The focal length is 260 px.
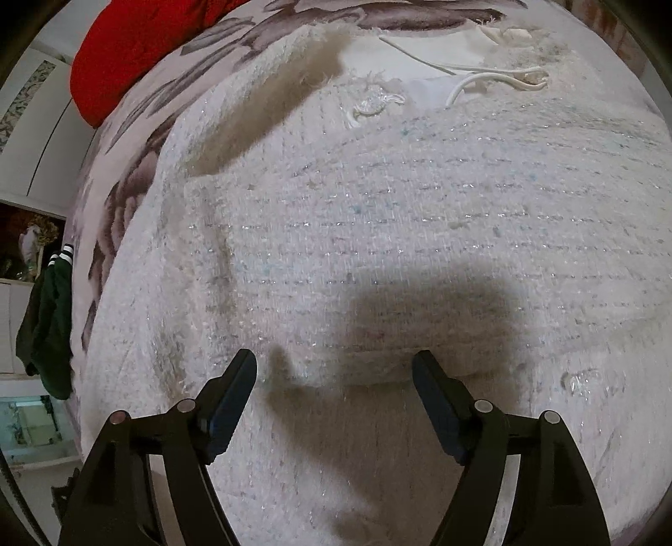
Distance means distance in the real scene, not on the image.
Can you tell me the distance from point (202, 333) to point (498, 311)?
0.16 metres

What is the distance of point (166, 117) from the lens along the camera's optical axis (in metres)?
0.24

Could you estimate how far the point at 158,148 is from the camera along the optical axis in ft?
0.74

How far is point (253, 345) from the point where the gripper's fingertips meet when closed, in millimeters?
46

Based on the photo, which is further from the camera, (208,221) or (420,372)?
(208,221)

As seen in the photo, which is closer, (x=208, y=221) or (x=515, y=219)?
(x=515, y=219)

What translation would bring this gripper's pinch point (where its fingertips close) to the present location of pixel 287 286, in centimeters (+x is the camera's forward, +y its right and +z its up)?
(0.3, -2.6, 3.6)

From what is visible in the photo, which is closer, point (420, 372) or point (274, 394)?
point (420, 372)

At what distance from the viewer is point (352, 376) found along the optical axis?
0.390ft

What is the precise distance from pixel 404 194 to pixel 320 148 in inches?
2.27

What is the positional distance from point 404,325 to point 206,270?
0.383ft

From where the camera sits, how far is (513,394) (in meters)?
0.09

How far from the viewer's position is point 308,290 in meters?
0.13

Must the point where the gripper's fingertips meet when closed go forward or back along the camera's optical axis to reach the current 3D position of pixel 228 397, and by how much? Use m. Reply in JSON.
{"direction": "back", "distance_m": 0.048}

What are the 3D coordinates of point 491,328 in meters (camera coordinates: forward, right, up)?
(0.104, 0.073, -0.020)

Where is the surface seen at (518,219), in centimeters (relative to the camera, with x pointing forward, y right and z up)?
(10.4, 9.2, 3.3)

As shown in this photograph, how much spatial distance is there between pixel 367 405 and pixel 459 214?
103mm

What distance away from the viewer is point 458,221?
0.11 metres

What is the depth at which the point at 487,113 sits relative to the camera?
0.361 ft

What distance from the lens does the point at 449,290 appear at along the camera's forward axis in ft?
0.36

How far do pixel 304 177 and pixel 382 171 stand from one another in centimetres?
4.3

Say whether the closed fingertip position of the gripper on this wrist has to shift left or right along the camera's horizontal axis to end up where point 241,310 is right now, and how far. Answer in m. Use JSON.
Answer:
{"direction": "left", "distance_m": 0.054}

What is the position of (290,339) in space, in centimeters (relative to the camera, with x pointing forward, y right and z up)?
(12.9, -2.3, -2.8)

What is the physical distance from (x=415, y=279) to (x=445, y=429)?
0.07 meters

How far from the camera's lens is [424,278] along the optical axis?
115 millimetres
